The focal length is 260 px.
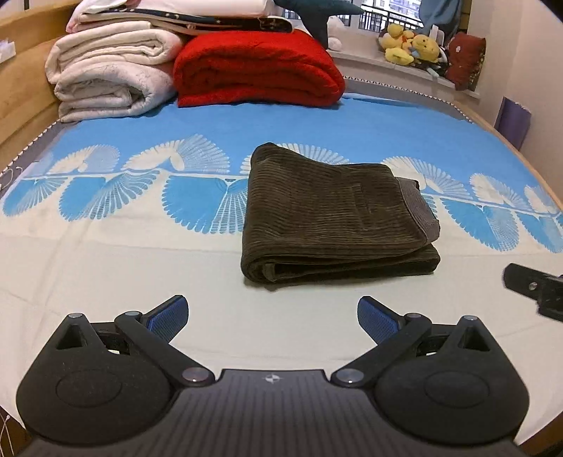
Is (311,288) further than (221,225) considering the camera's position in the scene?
No

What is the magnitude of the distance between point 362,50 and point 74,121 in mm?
1529

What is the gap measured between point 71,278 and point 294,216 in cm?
37.9

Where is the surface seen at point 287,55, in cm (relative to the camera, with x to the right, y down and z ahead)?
(3.6, -53.9, 65.7)

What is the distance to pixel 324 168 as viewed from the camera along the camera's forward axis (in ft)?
1.445

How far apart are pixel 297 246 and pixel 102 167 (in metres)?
0.546

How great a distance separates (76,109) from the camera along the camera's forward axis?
2.484 ft

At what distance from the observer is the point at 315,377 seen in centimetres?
6.0

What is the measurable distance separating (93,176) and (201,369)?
648mm

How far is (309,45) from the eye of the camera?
0.716m

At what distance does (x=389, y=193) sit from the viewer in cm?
40.5

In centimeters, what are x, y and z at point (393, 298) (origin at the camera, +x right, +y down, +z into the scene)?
(17.1, 9.1, 34.6)

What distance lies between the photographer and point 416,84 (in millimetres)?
1107

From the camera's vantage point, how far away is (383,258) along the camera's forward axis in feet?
1.132

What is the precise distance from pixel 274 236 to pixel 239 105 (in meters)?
0.643

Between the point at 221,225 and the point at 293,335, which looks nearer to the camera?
the point at 293,335

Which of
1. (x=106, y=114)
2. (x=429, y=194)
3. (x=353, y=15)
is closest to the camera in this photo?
(x=429, y=194)

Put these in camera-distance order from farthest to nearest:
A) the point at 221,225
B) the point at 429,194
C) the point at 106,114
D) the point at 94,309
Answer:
the point at 106,114, the point at 429,194, the point at 221,225, the point at 94,309

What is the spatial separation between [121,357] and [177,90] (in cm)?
98.1

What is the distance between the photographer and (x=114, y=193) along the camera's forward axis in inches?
18.75

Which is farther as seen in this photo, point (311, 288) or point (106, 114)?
point (106, 114)

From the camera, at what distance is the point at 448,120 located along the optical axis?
902 mm

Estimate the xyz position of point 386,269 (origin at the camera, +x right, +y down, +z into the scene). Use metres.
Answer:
(0.170, 0.052, 0.377)
